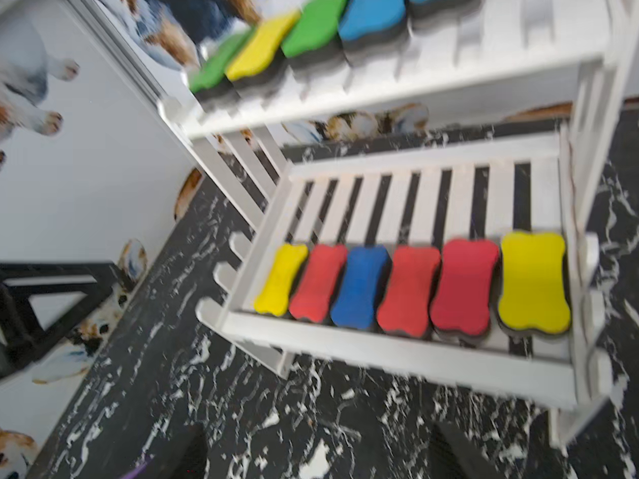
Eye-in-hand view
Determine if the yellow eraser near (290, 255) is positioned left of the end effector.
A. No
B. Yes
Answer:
B. Yes
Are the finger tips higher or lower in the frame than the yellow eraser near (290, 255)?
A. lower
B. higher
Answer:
A. lower
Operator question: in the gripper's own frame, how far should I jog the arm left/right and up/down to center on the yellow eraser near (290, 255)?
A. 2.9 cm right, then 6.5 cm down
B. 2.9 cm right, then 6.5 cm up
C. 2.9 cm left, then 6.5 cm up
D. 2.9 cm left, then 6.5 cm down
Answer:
D. 2.9 cm left, then 6.5 cm down
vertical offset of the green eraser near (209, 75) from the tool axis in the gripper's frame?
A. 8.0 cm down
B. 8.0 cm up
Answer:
B. 8.0 cm up
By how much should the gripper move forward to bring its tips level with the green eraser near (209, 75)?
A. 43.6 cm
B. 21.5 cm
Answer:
B. 21.5 cm
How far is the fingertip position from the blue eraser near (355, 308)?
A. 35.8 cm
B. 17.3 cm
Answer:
B. 17.3 cm
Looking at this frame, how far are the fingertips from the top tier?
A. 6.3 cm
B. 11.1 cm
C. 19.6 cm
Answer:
C. 19.6 cm
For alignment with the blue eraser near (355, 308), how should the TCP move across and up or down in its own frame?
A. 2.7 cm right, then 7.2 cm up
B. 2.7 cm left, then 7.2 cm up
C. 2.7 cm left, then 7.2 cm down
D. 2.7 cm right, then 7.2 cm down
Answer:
D. 2.7 cm right, then 7.2 cm down
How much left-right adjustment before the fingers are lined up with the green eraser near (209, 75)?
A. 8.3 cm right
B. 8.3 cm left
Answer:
B. 8.3 cm left
